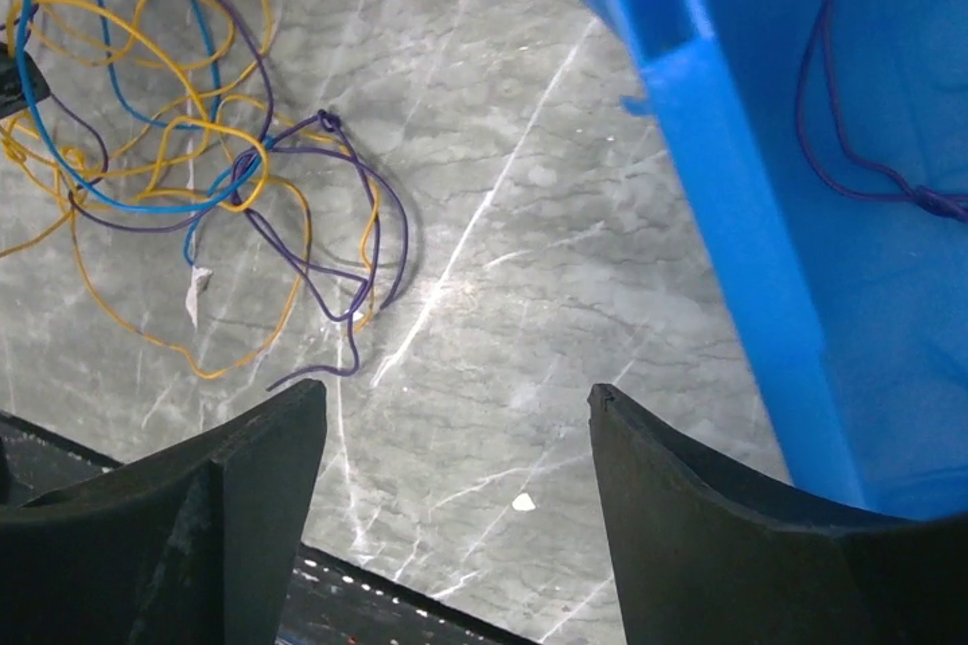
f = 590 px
quick check: the blue bin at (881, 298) left or right of the tool tip -> right
What depth would a depth sensor at the camera report for the blue bin in meters? Just the number. -> 0.173
